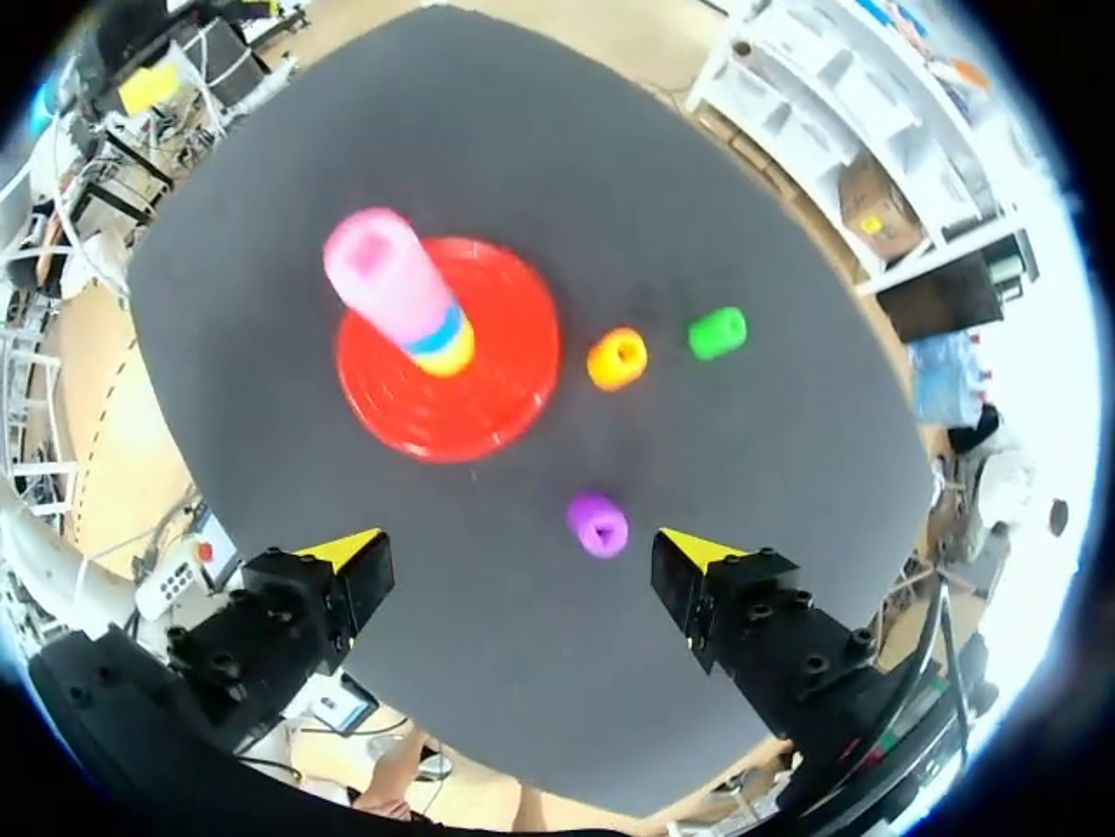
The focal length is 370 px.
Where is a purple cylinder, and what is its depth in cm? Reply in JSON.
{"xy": [598, 523], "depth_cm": 22.1}
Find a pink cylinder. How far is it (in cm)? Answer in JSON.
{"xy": [380, 271], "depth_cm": 11.1}
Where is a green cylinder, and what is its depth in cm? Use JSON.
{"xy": [718, 332], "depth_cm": 24.4}
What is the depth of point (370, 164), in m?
0.283
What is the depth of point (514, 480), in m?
0.274
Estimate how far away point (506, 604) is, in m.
0.269
